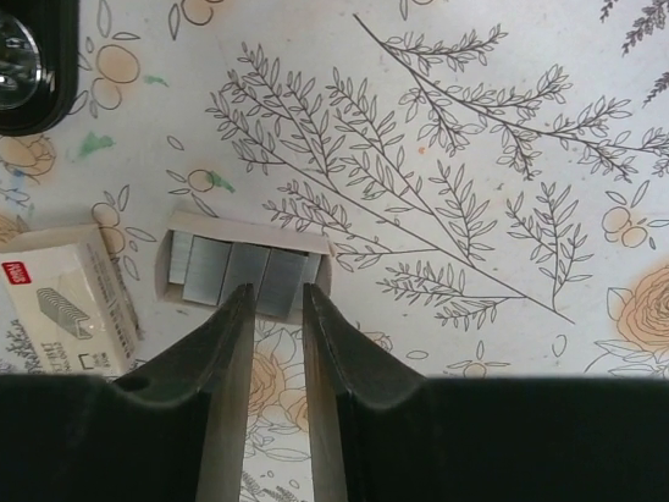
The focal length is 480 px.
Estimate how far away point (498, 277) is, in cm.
17.3
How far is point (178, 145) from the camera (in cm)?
15.4
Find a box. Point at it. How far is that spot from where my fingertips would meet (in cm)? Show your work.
Where the fingertips would meet: at (278, 294), depth ≈ 14.9 cm
Box: at (66, 291), depth ≈ 15.8 cm
Ahead = object depth − fingertip depth = 15.8 − 14.9 = 0.9 cm
Right of the fingertips ≈ -7.0 cm
Down from the fingertips ≈ 0.0 cm
Total distance = √(ahead² + right² + down²) = √(0.9² + (-7.0)² + 0.0²) = 7.1 cm
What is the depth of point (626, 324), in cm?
18.0
